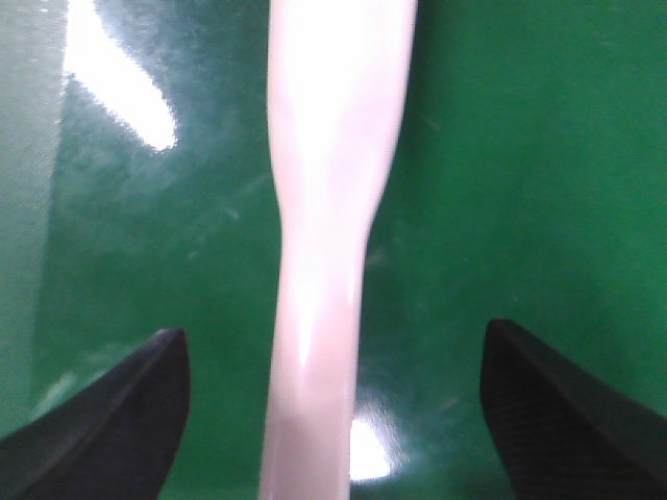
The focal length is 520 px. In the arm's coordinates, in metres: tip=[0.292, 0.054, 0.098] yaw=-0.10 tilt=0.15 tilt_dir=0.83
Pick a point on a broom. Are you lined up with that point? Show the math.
Broom: at (323, 259)
Spot straight below the gripper: (325, 316)
Error right in the image ≈ -0.001 m
Error up in the image ≈ 0.015 m
Image right, in the arm's axes = (cos(yaw), sin(yaw)) = (cos(-0.10), sin(-0.10)) = (0.995, -0.100)
Image up, in the arm's axes = (-sin(yaw), cos(yaw)) = (0.100, 0.995)
Move = error right × image right + error up × image up = -0.001 × (0.995, -0.100) + 0.015 × (0.100, 0.995) = (0.001, 0.015) m
New position = tip + move = (0.292, 0.054) + (0.001, 0.015) = (0.293, 0.069) m
Distance to move = √(0.001² + 0.015²) = 0.015 m
Lined up (within 0.02 m)? 0.015 < 0.02, so yes
